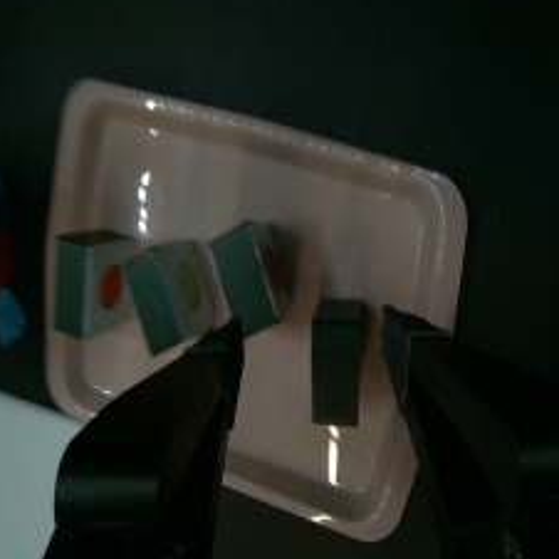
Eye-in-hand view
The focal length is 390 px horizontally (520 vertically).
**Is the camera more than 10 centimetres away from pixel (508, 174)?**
yep

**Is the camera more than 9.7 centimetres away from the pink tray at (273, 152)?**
yep

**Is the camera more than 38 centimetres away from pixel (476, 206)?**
nope

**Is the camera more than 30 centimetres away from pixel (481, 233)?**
nope

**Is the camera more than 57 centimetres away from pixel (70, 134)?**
nope

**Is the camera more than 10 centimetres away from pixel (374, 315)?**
yep

